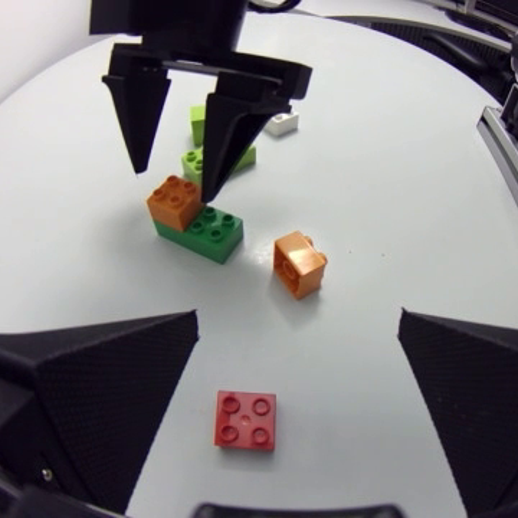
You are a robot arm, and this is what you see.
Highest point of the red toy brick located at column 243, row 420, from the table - 0.022 m.
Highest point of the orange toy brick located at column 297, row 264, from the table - 0.032 m.
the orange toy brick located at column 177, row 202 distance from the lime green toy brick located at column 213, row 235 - 0.034 m.
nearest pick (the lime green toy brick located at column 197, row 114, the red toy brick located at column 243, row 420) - The red toy brick.
